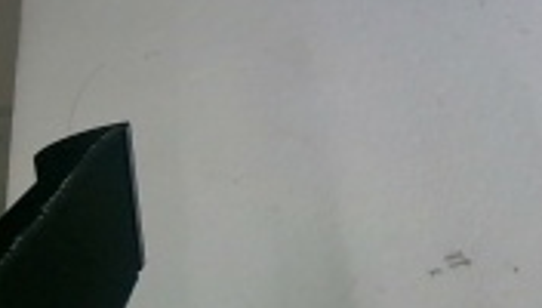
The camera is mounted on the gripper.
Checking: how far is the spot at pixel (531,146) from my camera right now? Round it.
11 in.
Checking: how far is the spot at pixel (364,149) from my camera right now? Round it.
11 in.
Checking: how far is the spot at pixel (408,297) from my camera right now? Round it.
9 in.
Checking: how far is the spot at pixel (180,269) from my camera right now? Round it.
10 in.
